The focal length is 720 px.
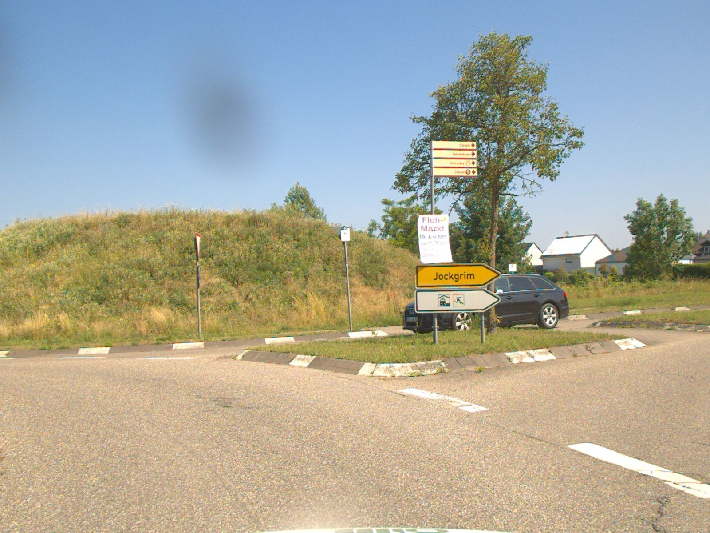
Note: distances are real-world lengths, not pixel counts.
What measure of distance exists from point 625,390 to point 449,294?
14.4 ft

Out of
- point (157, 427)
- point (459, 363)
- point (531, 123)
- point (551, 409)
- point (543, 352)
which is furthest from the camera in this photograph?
point (531, 123)

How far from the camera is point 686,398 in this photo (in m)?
8.16

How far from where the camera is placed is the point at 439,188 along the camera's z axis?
51.5 feet

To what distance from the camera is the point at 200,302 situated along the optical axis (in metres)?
25.3

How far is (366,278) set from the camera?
29155mm

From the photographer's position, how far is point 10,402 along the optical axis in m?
8.37

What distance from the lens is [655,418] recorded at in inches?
280

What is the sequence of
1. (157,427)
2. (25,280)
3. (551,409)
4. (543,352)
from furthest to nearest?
(25,280)
(543,352)
(551,409)
(157,427)

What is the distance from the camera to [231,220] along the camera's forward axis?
30.5m

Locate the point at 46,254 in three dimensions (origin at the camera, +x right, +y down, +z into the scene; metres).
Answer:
(-13.09, -0.48, 30.36)

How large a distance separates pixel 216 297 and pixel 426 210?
3146 cm

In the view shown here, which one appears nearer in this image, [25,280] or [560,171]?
[560,171]

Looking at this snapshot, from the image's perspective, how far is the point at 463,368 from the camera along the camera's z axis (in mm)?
10680

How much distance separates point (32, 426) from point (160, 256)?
21.7m

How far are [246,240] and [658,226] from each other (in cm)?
2903

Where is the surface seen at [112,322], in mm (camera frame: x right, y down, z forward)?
(-8267, 1823, 24387)

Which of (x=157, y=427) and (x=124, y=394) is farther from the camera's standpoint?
(x=124, y=394)

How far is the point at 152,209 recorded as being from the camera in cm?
3133

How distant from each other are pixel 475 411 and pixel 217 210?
2505 centimetres

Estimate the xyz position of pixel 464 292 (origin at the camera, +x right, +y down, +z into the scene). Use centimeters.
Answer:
(193, 43, 1264)

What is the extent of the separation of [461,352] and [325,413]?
4087 millimetres

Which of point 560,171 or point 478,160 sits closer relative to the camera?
point 560,171
